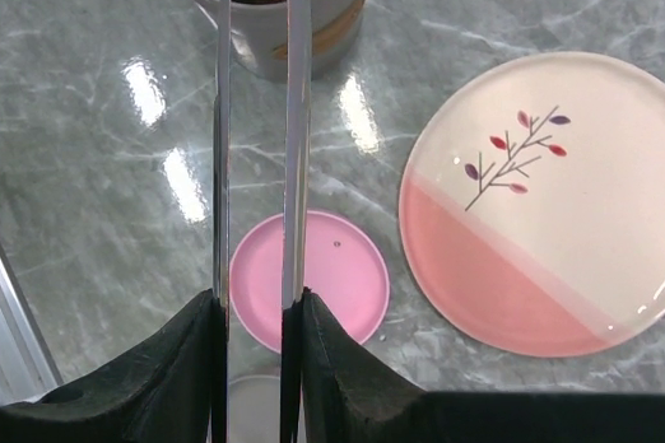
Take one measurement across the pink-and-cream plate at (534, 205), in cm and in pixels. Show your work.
Real span ≈ 20.9 cm
Edges: (536, 55), (536, 355)
Span in pixels = 355 − 55 = 300 px
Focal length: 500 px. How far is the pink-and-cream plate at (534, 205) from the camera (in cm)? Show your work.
Depth = focal length × real span ÷ span in pixels = 500 × 20.9 ÷ 300 = 34.8 cm
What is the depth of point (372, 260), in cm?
35.3
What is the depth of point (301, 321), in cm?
12.3
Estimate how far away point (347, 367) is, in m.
0.090
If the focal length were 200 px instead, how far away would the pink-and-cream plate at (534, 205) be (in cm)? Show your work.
Depth = focal length × real span ÷ span in pixels = 200 × 20.9 ÷ 300 = 13.9 cm
